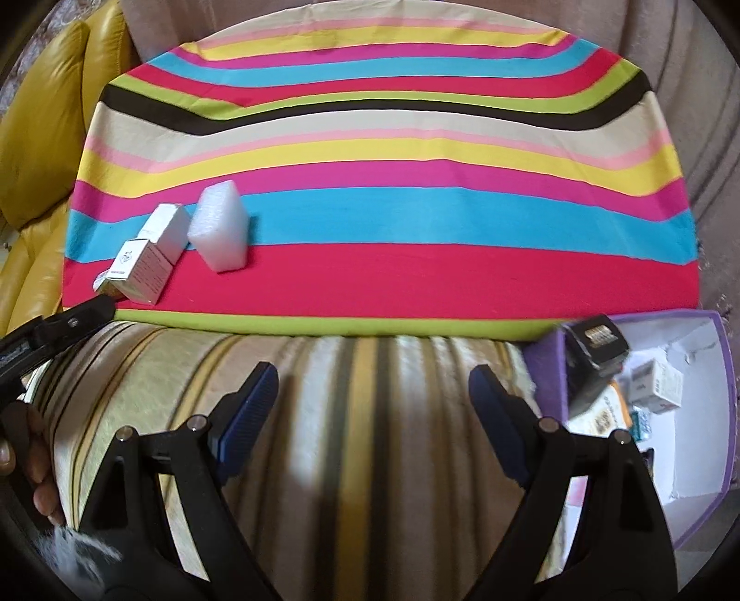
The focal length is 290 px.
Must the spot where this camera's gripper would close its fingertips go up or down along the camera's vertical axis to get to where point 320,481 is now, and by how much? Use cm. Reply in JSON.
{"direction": "down", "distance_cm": 3.7}

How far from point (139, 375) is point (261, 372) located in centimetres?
9.6

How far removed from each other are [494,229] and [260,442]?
0.696 feet

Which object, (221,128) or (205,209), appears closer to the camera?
(205,209)

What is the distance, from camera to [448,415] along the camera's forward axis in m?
0.113

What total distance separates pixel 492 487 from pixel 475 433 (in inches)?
1.05

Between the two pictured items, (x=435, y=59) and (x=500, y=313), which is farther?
(x=435, y=59)

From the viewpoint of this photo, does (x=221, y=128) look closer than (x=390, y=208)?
No

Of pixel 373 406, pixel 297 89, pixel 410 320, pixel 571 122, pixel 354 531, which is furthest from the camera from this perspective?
pixel 297 89

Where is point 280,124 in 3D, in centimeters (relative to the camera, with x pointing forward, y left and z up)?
(32.1, 12.5, 21.9)

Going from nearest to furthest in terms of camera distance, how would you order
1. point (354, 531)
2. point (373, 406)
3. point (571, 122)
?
1. point (354, 531)
2. point (373, 406)
3. point (571, 122)

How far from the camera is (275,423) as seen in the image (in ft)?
0.351

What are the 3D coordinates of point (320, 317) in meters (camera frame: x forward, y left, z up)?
(0.172, 0.033, -0.018)

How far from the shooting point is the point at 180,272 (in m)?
0.201

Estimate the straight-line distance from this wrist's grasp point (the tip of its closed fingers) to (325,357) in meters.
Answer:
0.029

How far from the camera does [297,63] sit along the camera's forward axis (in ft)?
1.349

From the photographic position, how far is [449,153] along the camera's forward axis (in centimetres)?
26.4

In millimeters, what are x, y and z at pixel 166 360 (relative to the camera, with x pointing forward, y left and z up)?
(131, 122, -42)

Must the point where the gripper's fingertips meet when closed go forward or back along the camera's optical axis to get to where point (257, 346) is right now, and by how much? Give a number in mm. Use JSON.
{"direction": "forward", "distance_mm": 22}

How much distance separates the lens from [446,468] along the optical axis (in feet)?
0.307

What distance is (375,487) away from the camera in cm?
8.7

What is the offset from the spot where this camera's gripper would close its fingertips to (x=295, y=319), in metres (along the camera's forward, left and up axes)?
(0.043, 0.050, 0.017)

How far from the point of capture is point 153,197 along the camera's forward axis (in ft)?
0.884

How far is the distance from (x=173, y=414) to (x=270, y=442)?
55mm

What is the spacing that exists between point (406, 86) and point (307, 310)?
0.402 m

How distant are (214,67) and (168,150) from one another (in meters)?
0.259

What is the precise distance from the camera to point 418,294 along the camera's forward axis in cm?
18.1
